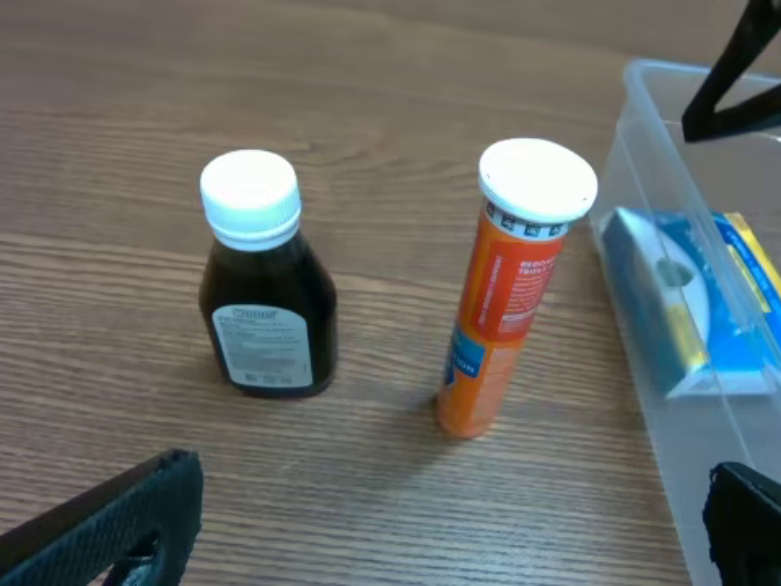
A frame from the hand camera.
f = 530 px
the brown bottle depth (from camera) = 186 mm
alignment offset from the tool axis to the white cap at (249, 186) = 63 mm to the left, 30 mm up
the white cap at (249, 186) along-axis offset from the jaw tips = 92 mm
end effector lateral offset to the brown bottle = 65 mm to the left
